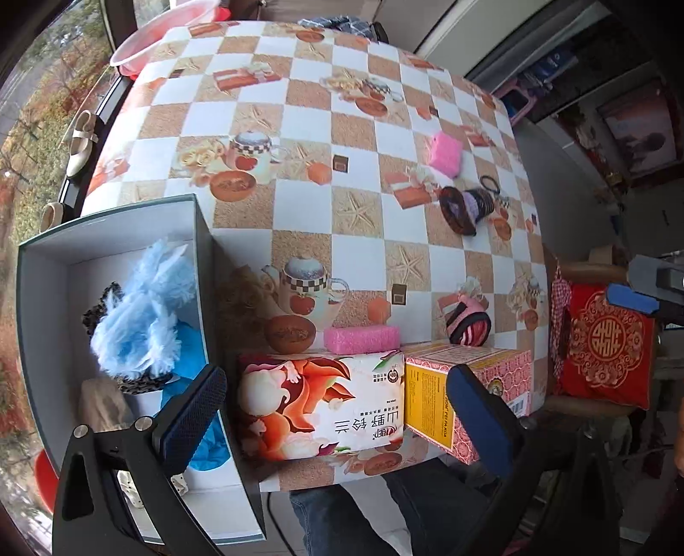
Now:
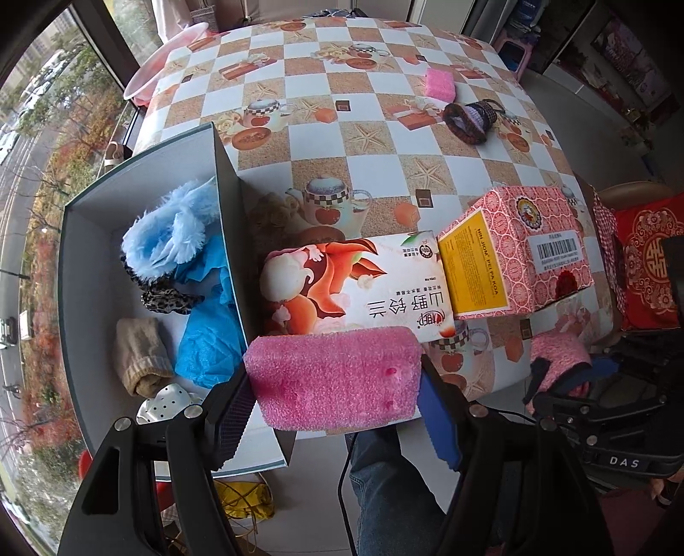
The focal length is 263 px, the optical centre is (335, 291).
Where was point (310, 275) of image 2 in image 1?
[286, 395]
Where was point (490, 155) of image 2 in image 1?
[473, 245]
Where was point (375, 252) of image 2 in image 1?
[348, 378]
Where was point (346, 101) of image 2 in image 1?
[345, 158]
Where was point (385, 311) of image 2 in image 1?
[349, 428]
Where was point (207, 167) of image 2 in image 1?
[181, 230]
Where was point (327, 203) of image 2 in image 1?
[303, 289]
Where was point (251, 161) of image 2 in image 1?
[228, 218]
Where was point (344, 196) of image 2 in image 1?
[322, 283]
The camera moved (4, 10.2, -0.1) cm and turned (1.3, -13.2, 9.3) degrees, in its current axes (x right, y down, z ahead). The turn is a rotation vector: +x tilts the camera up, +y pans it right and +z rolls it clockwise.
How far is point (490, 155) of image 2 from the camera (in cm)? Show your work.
In image 1: (473, 245)
Lens distortion: too large to triangulate
Estimated depth ≈ 30.2 cm
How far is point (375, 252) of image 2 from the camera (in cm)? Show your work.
In image 1: (348, 378)
Lens distortion: small
With the camera's turn undone = (348, 378) rotated by (-1.3, 13.2, -9.3) degrees = (426, 380)
Parallax in y = 380 - 252 = 128 px
Pixels from centre = 380 - 291 = 89 px
Depth = (focal length · move down - pixels from centre · move ahead) / parallax = (263 · 10.2 - 89 · (-0.1)) / 128 = (2682.6 - (-8.9)) / 128 = 2691.5 / 128 = 21.0 cm
